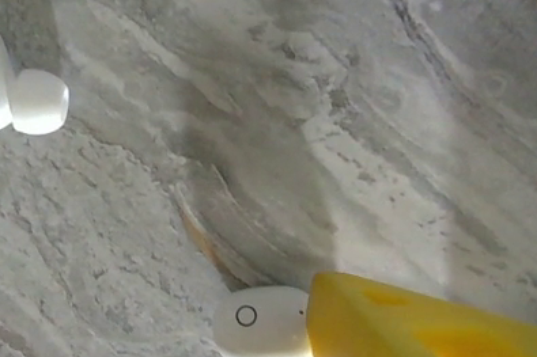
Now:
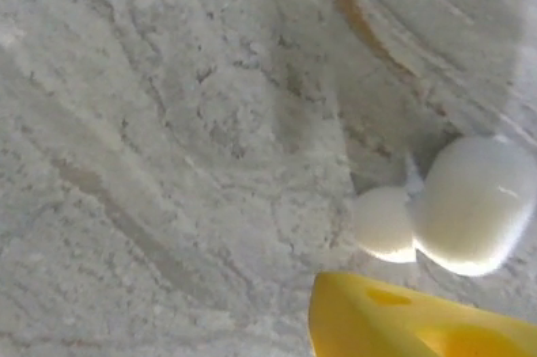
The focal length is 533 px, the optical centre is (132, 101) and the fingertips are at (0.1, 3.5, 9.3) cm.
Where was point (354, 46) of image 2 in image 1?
[205, 264]
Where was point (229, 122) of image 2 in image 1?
[119, 308]
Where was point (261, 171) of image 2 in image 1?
[146, 343]
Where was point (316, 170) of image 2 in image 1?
[186, 346]
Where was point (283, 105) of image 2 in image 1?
[158, 299]
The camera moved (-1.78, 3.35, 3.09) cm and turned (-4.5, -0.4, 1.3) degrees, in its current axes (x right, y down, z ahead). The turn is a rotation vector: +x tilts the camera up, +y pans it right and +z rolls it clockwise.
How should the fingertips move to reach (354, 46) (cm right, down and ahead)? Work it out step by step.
Match in image 1: (205, 264)
Lens distortion: small
Without the rotation = (205, 264) rotated by (4.5, 0.4, -1.3) degrees = (210, 218)
Shift in y = 218 - 46 = 172 px
Pixels from centre = 218 - 101 = 117 px
Depth = (focal length · move down - pixels from centre · move ahead) / shift = (533 · 3.35 - 117 · 3.09) / 172 = (1785.55 - 361.53) / 172 = 1424.02 / 172 = 8.3 cm
Right of the camera = (x - centre x) · depth / focal length = (354 - 132) · 8.3 / 533 = 3.5 cm
Down from the camera = (y - centre y) · depth / focal length = (46 - 101) · 8.3 / 533 = -0.9 cm
From the fingertips = (right, down, depth) - fingertips = (3.5, -0.9, 8.3) - (0.1, 3.5, 9.3) = (3.4, -4.4, -1.0) cm
Between the fingers? no
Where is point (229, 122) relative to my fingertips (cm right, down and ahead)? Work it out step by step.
Match in image 1: (119, 308)
Lens distortion: small
Without the rotation = (119, 308) rotated by (4.5, 0.4, -1.3) degrees = (127, 261)
Shift in y = 261 - 122 = 139 px
Pixels from centre = 261 - 101 = 160 px
Depth = (focal length · move down - pixels from centre · move ahead) / shift = (533 · 3.35 - 160 · 3.09) / 139 = (1785.55 - 494.4) / 139 = 1291.15 / 139 = 9.3 cm
Right of the camera = (x - centre x) · depth / focal length = (229 - 132) · 9.3 / 533 = 1.7 cm
Down from the camera = (y - centre y) · depth / focal length = (122 - 101) · 9.3 / 533 = 0.4 cm
From the fingertips = (right, down, depth) - fingertips = (1.7, 0.4, 9.3) - (0.1, 3.5, 9.3) = (1.6, -3.1, 0.0) cm
Between the fingers? no
